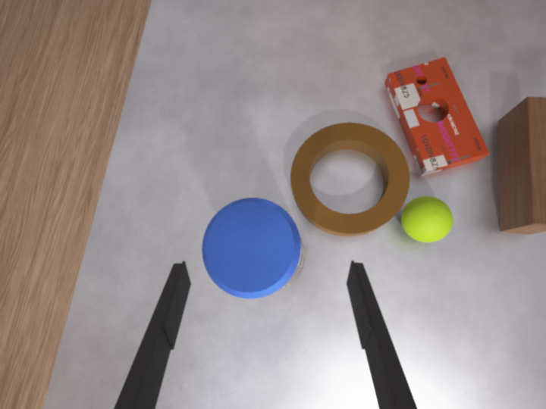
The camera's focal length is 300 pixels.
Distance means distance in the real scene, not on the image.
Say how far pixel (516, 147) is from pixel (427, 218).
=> 11.2cm
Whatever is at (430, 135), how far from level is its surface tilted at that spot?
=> 0 degrees
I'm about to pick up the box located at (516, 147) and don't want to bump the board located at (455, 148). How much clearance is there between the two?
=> 1.7cm
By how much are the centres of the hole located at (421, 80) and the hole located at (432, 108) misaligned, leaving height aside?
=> 3.4cm
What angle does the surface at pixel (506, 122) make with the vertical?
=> 0 degrees
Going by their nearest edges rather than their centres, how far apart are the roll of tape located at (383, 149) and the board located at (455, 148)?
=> 1.7cm
